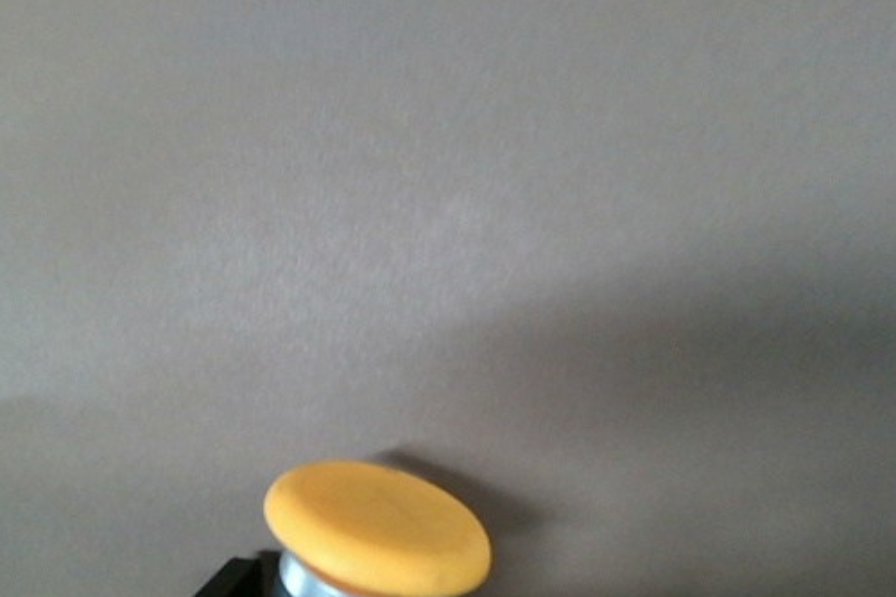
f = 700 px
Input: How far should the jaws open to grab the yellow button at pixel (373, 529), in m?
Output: approximately 0.038 meters
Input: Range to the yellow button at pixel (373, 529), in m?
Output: approximately 0.109 meters
